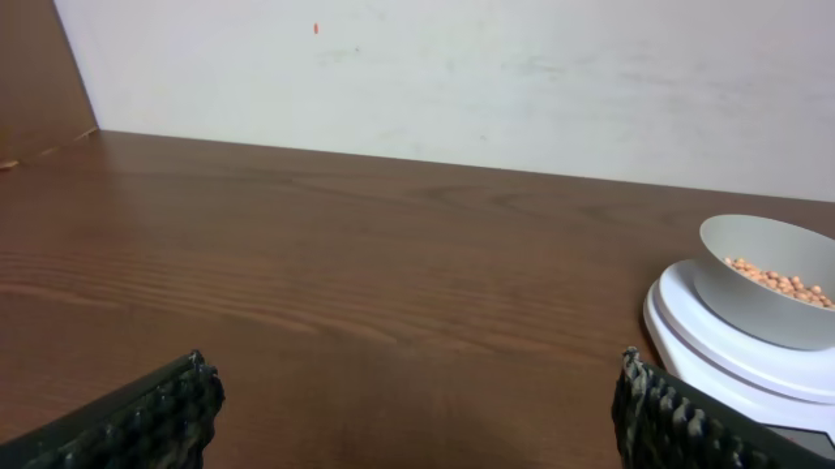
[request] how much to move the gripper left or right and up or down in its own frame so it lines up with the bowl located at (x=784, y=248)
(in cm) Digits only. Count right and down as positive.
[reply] 29.8, 8.8
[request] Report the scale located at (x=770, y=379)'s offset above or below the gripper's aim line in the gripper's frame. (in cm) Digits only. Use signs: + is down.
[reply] 13.0
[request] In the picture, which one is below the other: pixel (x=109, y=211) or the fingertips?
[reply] the fingertips
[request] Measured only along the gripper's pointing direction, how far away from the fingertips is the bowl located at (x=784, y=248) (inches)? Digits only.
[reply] 9.2
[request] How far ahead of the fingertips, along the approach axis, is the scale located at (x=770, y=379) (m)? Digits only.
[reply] 0.131
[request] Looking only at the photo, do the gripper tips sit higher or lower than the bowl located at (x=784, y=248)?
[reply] lower
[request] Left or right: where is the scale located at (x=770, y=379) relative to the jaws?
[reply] right
